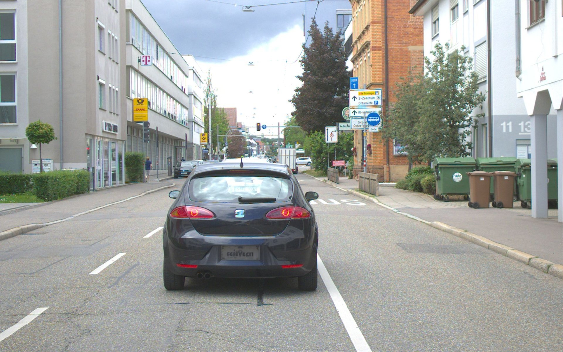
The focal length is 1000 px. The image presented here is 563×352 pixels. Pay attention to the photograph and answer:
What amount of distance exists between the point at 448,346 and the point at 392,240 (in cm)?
1042

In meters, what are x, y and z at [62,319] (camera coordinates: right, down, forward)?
(-2.10, 1.41, 9.68)

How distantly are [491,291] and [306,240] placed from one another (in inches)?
98.0

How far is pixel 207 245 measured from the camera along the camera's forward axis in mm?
10334

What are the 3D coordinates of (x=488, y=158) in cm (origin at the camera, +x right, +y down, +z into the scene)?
(683, -44, 3286)

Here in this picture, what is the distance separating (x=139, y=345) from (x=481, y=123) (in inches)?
1171

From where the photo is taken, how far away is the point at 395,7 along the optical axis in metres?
52.9

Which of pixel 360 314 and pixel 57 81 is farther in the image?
pixel 57 81

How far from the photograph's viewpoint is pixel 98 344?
8.25m

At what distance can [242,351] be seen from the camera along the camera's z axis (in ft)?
25.9

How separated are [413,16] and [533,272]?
40539mm

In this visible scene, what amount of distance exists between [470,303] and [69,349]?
4502 mm

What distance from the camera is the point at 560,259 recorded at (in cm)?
1429

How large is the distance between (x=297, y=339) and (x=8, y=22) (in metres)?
39.1

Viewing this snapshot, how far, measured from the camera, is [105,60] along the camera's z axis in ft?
156

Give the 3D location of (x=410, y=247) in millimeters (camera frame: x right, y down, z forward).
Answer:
(2256, 1295, 17376)

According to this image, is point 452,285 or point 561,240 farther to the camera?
point 561,240

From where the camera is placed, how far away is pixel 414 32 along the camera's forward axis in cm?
5301

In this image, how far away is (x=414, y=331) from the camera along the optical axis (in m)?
8.85

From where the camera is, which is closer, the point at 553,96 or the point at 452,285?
the point at 452,285

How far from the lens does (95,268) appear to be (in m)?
14.1

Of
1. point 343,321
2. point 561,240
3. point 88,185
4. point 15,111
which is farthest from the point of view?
point 15,111

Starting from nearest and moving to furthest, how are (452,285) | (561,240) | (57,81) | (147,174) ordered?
(452,285)
(561,240)
(57,81)
(147,174)
